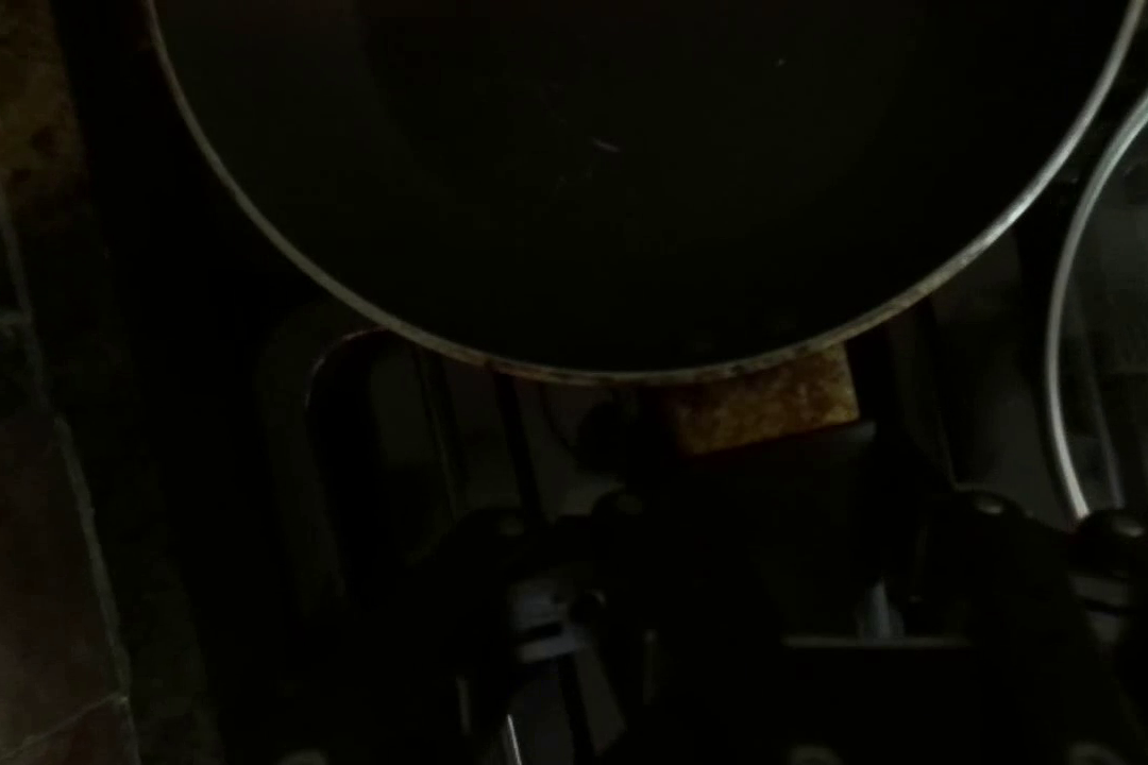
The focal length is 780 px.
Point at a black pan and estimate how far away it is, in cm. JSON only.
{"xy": [621, 189], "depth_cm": 18.3}
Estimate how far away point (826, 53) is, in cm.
17.8
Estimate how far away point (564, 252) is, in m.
0.181
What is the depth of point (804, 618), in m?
0.142
